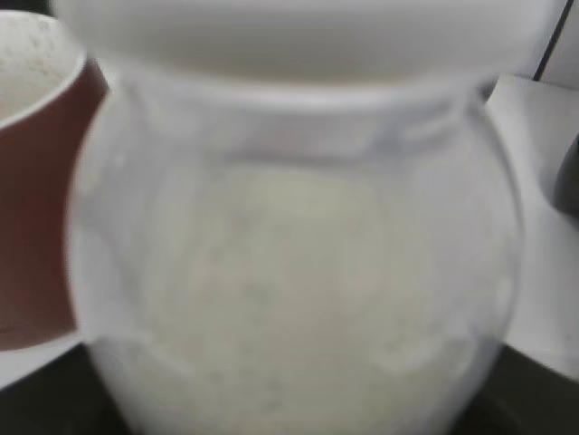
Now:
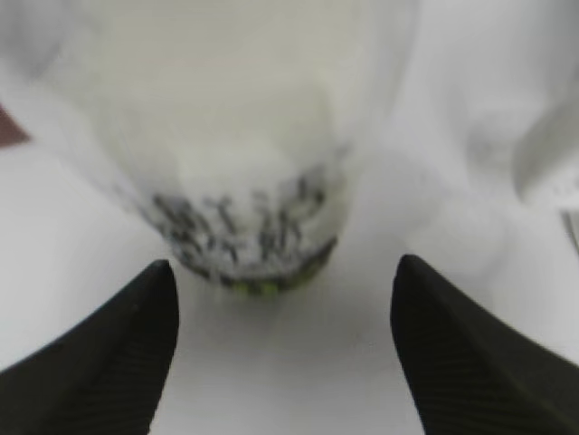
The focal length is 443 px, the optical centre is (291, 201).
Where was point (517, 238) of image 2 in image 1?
out of view
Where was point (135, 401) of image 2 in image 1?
on the gripper
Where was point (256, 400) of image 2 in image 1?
out of view
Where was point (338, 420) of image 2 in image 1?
out of view
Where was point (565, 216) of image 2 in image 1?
out of view
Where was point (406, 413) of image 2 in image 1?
out of view
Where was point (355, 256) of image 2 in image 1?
out of view
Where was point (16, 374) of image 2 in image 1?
on the gripper
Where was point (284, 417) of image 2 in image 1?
out of view
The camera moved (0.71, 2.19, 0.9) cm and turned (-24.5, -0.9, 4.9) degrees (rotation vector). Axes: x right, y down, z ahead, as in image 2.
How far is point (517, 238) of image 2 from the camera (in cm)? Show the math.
Match in image 1: out of view, so can't triangulate
Depth ≈ 13.0 cm
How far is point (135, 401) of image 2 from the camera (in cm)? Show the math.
Match in image 1: it moves with the camera, so can't triangulate
Depth ≈ 9.1 cm
